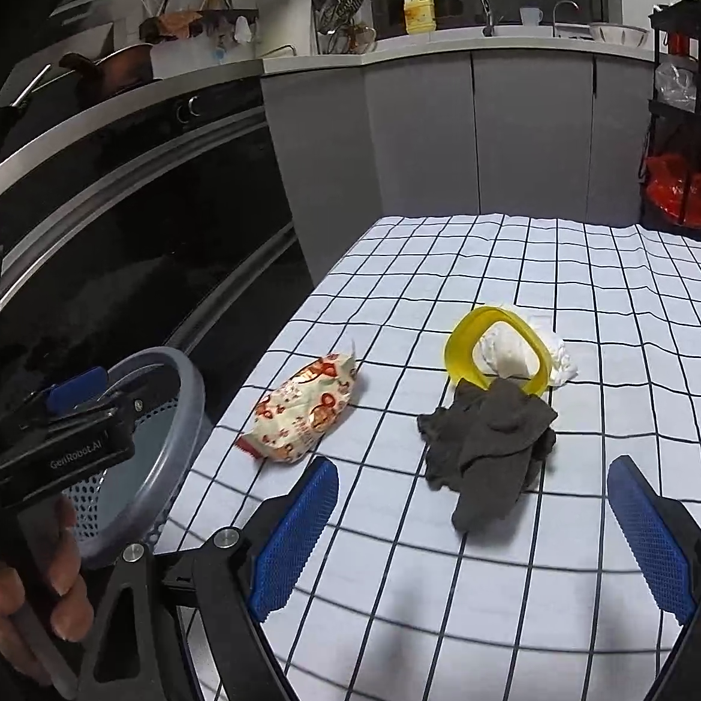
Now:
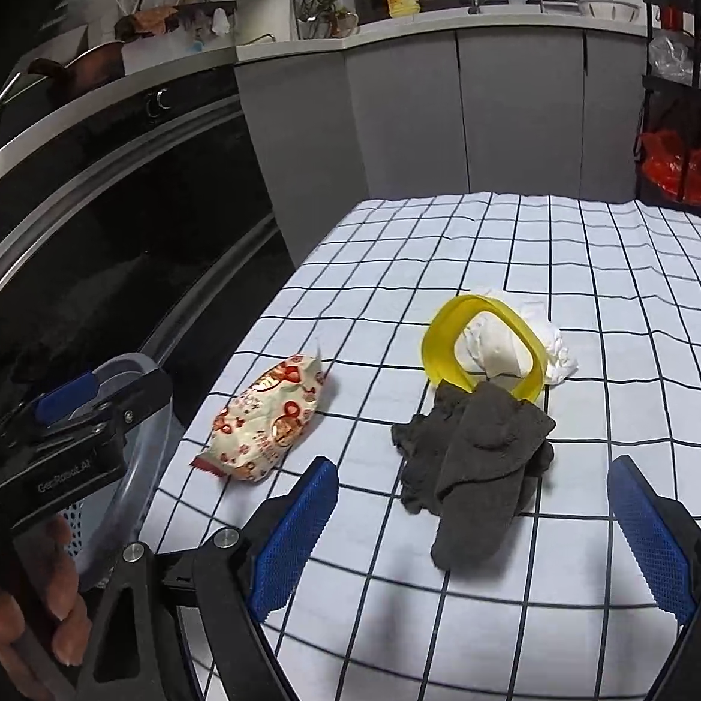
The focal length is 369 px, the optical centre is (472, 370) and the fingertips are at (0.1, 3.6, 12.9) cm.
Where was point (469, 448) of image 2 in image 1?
[487, 431]
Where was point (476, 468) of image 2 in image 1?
[492, 447]
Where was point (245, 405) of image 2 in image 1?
[286, 394]
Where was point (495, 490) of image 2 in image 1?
[507, 467]
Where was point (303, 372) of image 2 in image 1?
[339, 368]
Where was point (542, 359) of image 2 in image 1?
[547, 363]
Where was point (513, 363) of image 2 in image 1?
[523, 366]
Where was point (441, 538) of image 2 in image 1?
[462, 503]
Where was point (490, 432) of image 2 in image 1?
[505, 416]
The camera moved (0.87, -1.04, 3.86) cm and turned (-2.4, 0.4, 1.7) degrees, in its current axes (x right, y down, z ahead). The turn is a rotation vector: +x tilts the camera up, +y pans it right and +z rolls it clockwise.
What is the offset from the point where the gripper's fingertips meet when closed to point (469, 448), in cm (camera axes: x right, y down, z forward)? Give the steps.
In image 1: (487, 431)
Lens distortion: small
With the camera's turn undone = (487, 431) rotated by (2.4, -0.4, -1.7) degrees = (486, 415)
Parallax in y = 415 − 448 = -33 px
Pixels from centre = 415 − 370 = 45 px
Depth = (focal length × move down − pixels from centre × move ahead) / parallax = (369 × (-1.04) − 45 × 3.86) / (-33) = (-383.76 − 173.7) / (-33) = -557.46 / (-33) = 16.9 cm
Right of the camera = (x − centre x) × depth / focal length = (469 − 472) × 16.9 / 369 = -0.1 cm
Down from the camera = (y − centre y) × depth / focal length = (448 − 370) × 16.9 / 369 = 3.6 cm
Offset = (right, down, depth) − fingertips = (-0.1, 3.6, 16.9) − (0.1, 3.6, 12.9) = (-0.2, 0.0, 4.0) cm
Between the fingers? no
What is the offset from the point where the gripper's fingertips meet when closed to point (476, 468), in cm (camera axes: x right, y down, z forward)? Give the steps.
In image 1: (492, 447)
Lens distortion: small
With the camera's turn undone = (492, 447) rotated by (2.4, -0.4, -1.7) degrees = (491, 430)
Parallax in y = 430 − 468 = -38 px
Pixels from centre = 430 − 370 = 60 px
Depth = (focal length × move down − pixels from centre × move ahead) / parallax = (369 × (-1.04) − 60 × 3.86) / (-38) = (-383.76 − 231.6) / (-38) = -615.36 / (-38) = 16.2 cm
Right of the camera = (x − centre x) × depth / focal length = (476 − 472) × 16.2 / 369 = 0.2 cm
Down from the camera = (y − centre y) × depth / focal length = (468 − 370) × 16.2 / 369 = 4.3 cm
Offset = (right, down, depth) − fingertips = (0.2, 4.3, 16.2) − (0.1, 3.6, 12.9) = (0.1, 0.7, 3.3) cm
Between the fingers? no
